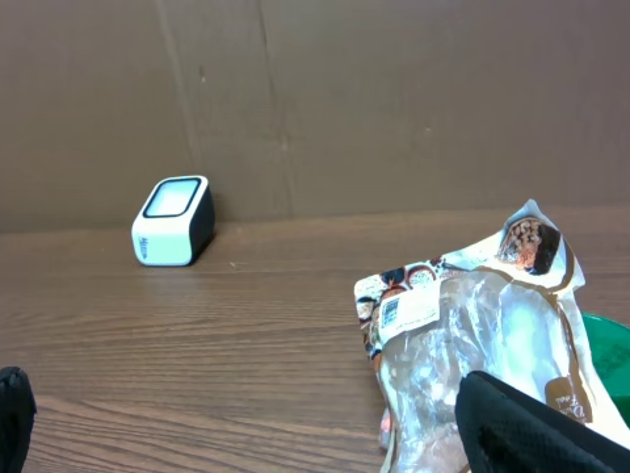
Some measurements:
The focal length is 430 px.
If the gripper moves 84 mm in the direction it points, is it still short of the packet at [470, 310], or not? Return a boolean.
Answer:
true
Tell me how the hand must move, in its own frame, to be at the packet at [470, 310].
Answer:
12.0 cm to the right, then 6.6 cm down, then 12.7 cm forward
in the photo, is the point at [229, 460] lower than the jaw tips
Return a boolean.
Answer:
true
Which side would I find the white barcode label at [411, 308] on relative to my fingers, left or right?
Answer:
right
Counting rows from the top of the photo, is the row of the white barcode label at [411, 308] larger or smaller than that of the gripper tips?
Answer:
smaller
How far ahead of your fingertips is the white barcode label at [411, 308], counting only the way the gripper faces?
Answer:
about 15.3 cm
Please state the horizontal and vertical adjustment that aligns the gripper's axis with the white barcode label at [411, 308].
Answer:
9.7 cm to the right, then 8.2 cm down
